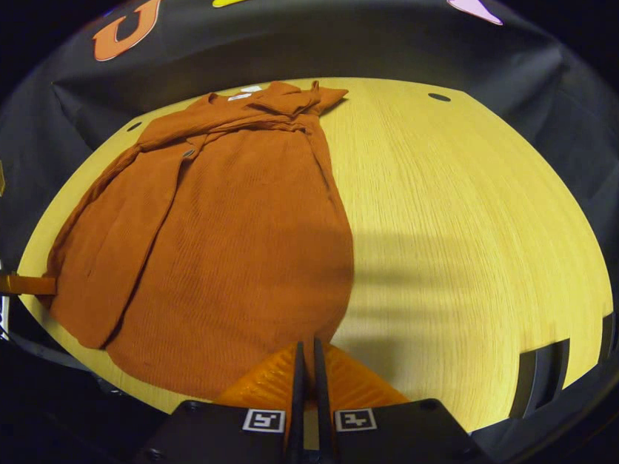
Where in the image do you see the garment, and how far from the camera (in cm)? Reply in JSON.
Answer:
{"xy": [270, 231], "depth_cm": 18.1}

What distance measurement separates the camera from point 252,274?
0.522 ft

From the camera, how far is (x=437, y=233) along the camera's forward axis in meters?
0.170

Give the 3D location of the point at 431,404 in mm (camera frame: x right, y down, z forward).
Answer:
(45, 71, 55)

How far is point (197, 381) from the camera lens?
0.358 ft

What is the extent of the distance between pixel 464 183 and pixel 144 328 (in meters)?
0.328

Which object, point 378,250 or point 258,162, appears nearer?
point 378,250

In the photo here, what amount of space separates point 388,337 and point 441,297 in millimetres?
49

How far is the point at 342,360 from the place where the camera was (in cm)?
10.5

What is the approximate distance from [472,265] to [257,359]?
0.171 meters

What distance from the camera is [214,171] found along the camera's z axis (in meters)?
0.237

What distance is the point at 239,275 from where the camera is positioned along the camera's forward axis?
15.9 centimetres

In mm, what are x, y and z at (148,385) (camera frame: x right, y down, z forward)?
(-118, 123, 104)

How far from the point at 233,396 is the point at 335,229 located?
144mm

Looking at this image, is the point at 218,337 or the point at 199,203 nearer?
the point at 218,337

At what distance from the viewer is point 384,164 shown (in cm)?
22.9

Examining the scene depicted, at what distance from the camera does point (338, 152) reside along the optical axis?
248mm

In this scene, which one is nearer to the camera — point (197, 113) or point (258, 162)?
point (258, 162)
